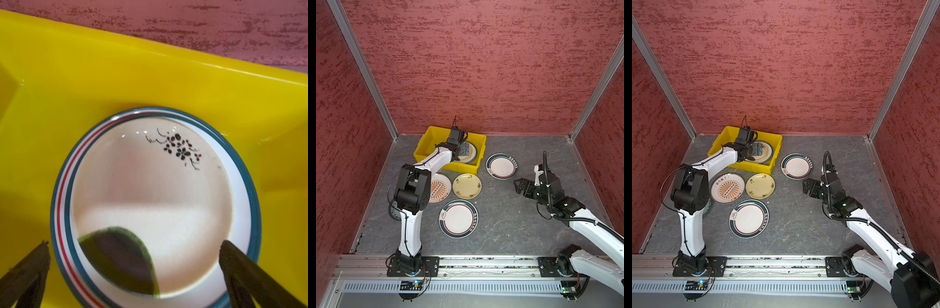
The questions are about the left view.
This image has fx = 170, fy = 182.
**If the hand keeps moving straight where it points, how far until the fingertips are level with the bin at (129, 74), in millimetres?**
128 millimetres.

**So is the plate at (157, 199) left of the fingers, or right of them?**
Right.

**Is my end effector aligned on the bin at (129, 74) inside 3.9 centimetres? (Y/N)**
N.

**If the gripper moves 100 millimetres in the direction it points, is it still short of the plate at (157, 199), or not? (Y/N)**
N.

